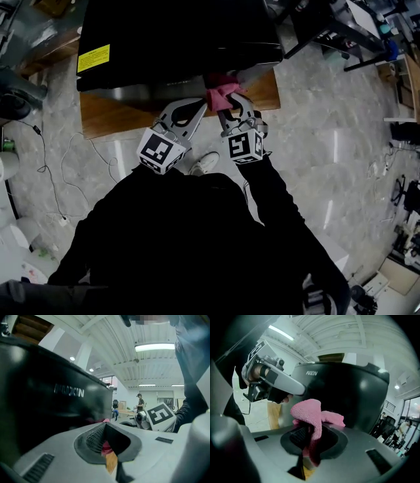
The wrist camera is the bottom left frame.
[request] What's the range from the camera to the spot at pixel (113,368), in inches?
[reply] Roughly 95.4 in
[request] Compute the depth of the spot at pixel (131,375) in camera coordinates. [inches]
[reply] Roughly 124.4 in
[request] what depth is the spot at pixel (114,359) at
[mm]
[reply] Roughly 2055 mm
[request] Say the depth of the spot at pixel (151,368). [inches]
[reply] Roughly 83.1 in
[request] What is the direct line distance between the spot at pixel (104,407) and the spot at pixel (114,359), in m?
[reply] Roughly 2.576 m
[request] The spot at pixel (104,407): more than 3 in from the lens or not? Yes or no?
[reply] Yes
